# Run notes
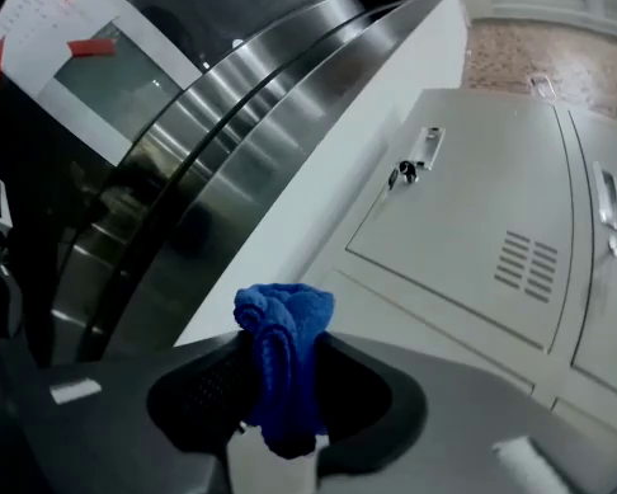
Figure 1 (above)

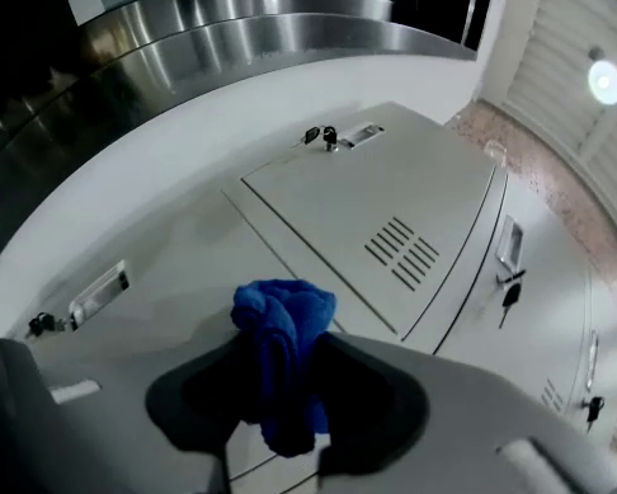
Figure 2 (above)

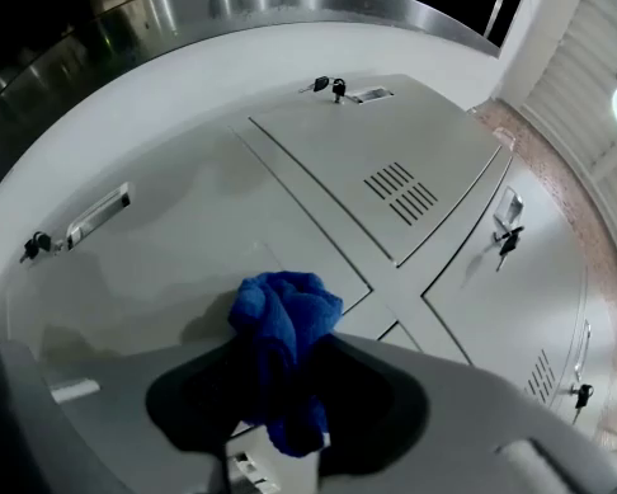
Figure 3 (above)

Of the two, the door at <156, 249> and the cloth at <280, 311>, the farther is the door.
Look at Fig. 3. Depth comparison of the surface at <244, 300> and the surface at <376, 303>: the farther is the surface at <376, 303>.
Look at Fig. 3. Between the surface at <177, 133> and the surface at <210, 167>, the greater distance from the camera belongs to the surface at <177, 133>.
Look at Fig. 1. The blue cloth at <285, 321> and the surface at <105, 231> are 39.2 centimeters apart.
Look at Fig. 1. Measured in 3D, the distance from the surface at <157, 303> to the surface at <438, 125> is 50.1 centimeters.
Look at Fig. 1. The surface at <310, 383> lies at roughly 8.8 centimeters from the camera.
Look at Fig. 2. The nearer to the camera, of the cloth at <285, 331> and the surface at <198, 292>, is the cloth at <285, 331>.
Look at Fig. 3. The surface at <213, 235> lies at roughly 15.1 centimeters from the camera.
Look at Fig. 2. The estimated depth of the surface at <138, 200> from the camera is 21.1 centimeters.
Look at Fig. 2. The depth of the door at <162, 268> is 16.7 centimeters.
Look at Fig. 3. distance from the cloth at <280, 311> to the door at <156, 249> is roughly 13.4 centimeters
